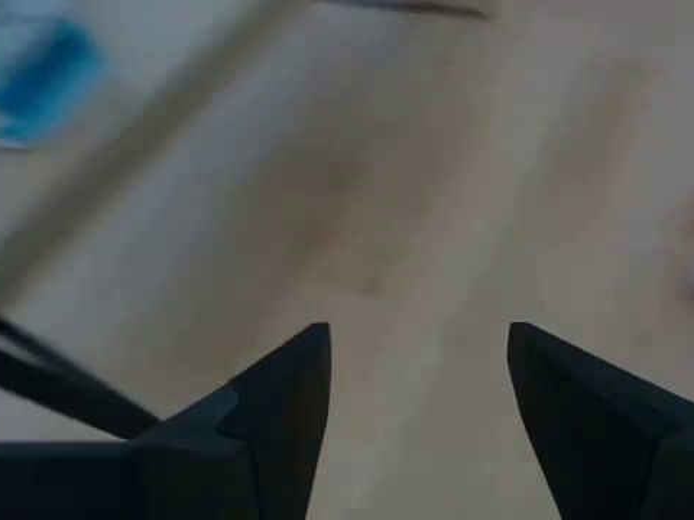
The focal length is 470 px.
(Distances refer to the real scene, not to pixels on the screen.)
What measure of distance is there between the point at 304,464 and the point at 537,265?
0.209 metres

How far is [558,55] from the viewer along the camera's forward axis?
348 millimetres

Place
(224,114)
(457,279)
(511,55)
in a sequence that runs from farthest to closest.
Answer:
(224,114)
(511,55)
(457,279)

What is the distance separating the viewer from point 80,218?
0.366 metres

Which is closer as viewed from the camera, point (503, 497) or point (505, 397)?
point (503, 497)

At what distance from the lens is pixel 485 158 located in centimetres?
30.7

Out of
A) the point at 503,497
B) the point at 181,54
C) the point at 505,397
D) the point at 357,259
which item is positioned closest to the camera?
the point at 503,497

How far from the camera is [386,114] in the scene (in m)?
0.354

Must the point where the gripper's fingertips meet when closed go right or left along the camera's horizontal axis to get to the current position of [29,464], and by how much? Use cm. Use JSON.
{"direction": "left", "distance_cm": 4.2}

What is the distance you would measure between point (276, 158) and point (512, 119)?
17.3cm

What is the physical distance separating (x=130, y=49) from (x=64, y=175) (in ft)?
0.591

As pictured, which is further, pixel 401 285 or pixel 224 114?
pixel 224 114

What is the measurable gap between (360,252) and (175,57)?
0.321 metres

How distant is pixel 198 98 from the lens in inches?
16.66

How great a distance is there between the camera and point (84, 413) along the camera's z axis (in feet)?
0.877

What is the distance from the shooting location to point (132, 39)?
20.19 inches

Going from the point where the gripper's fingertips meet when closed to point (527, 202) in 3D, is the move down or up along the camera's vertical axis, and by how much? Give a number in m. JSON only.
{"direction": "up", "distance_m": 0.055}

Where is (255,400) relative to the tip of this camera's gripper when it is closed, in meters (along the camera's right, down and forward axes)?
(-0.031, 0.001, -0.038)

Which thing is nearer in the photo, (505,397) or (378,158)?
(505,397)

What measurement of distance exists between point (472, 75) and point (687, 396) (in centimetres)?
26.5

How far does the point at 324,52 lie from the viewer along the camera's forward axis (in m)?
0.420

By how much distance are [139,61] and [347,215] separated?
0.321 m

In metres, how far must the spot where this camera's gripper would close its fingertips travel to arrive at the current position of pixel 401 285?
0.160

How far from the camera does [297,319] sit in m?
0.271

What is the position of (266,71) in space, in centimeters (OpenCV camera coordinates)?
(-7.1, -16.8, 42.3)

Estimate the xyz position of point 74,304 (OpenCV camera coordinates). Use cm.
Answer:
(-17.8, 2.9, 31.7)

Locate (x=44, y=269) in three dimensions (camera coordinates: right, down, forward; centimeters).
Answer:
(-21.3, 0.7, 34.2)
